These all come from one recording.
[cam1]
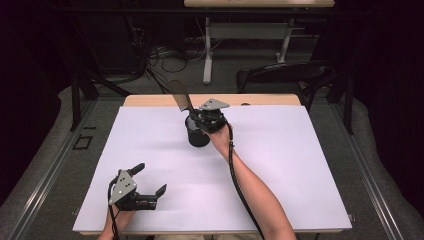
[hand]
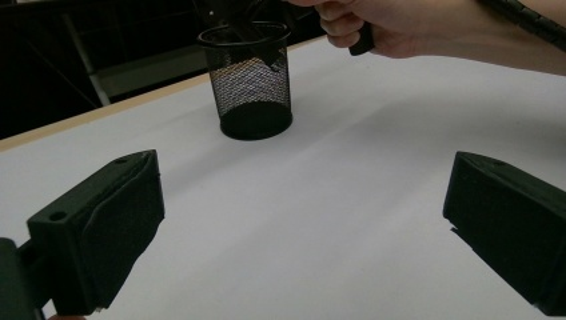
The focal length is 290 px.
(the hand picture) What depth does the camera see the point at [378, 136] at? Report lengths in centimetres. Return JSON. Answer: {"value_cm": 29.5}
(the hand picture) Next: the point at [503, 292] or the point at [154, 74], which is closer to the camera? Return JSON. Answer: {"value": "point at [503, 292]"}
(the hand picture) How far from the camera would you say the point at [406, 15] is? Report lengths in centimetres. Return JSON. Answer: {"value_cm": 25.1}
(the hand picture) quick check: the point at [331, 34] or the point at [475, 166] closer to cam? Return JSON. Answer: {"value": "point at [475, 166]"}
